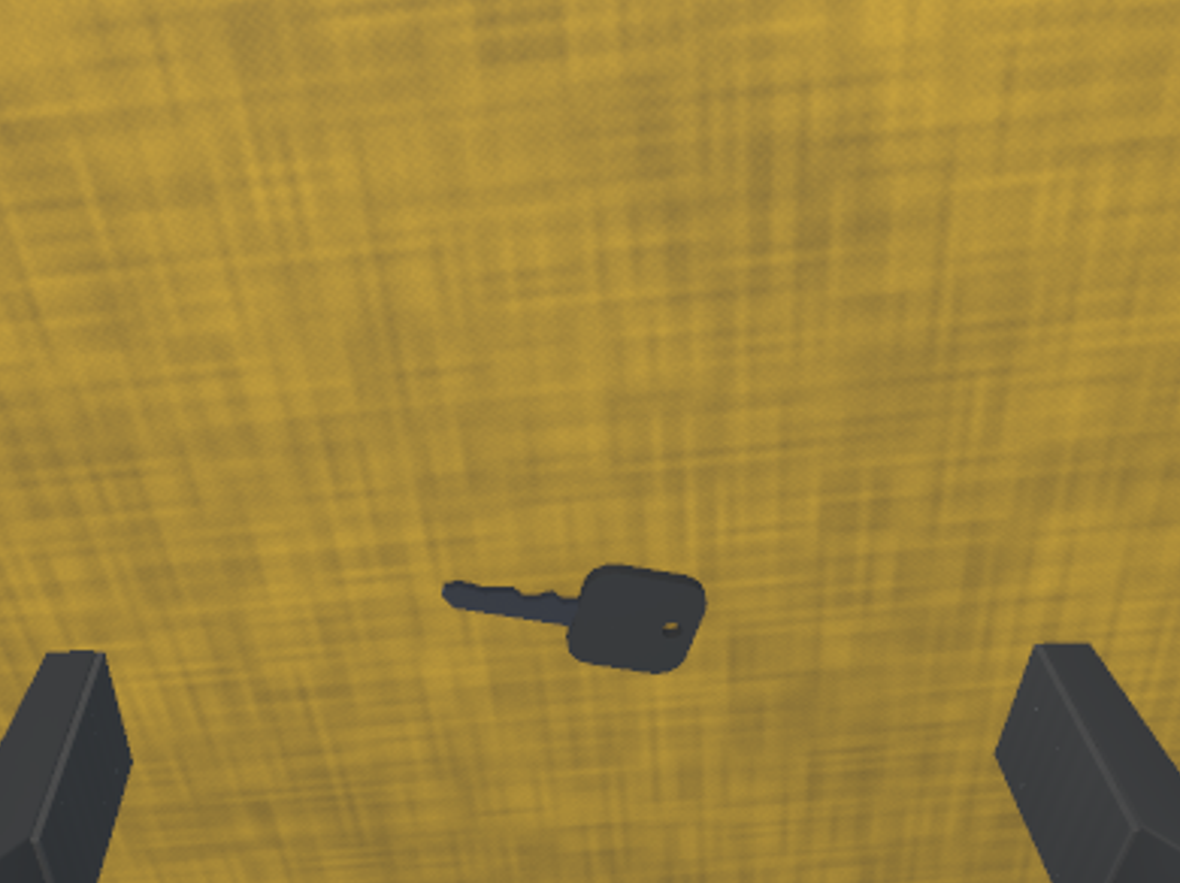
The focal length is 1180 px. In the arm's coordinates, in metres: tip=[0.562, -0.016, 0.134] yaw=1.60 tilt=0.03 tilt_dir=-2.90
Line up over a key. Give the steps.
Key: pixel (606, 615)
Where the gripper would land: (540, 352)
Gap right in the image: about 0.014 m
Gap up in the image: about -0.058 m
Image right, in the arm's axes = (cos(yaw), sin(yaw)) = (cos(1.60), sin(1.60)) = (-0.029, 1.000)
Image up, in the arm's axes = (-sin(yaw), cos(yaw)) = (-1.000, -0.029)
Move = gap right * image right + gap up * image up = 0.014 * (-0.029, 1.000) + (-0.058) * (-1.000, -0.029) = (0.058, 0.016) m
Goal = tip + move = (0.562, -0.016) + (0.058, 0.016) = (0.620, 0.000) m
Distance to move = sqrt(0.058^2 + 0.016^2) = 0.060 m
Lined up to begin with (within 0.02 m)? 0.060 >= 0.02, so no
